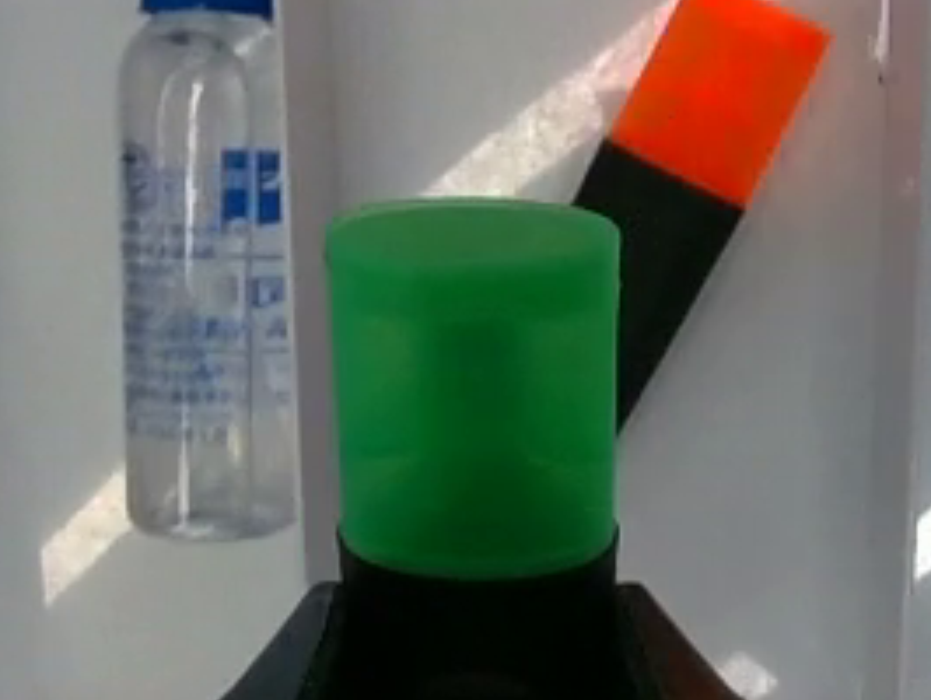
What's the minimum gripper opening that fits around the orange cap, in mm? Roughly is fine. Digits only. 25
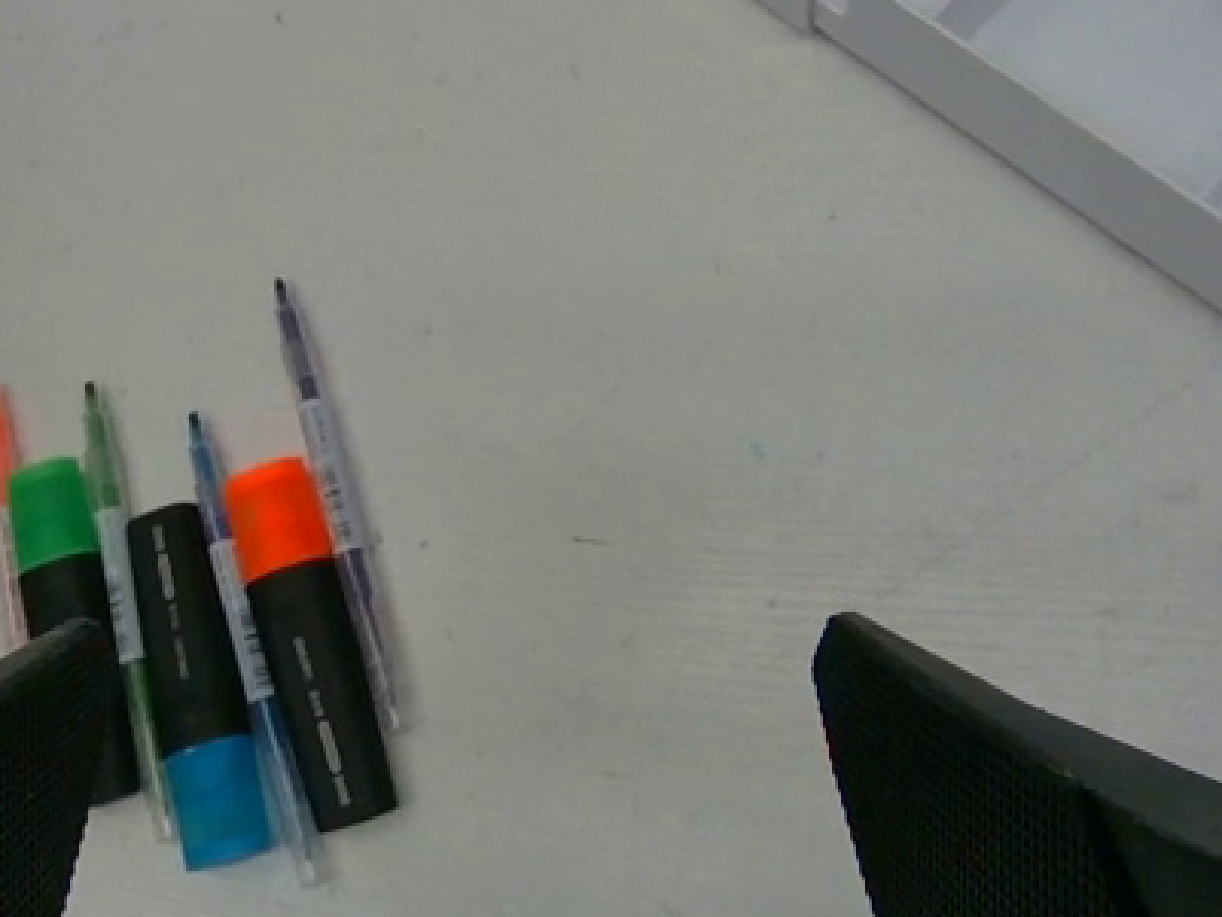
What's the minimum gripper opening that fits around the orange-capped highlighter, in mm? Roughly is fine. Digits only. 26
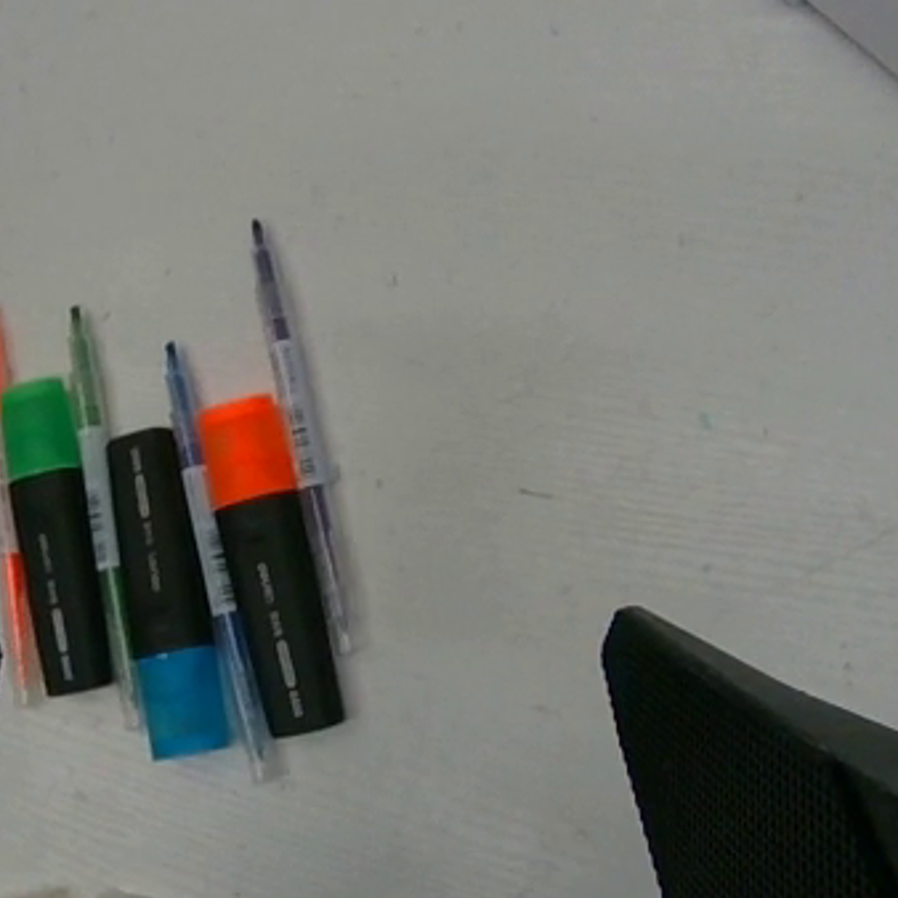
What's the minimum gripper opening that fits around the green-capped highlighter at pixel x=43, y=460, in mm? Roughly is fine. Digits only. 24
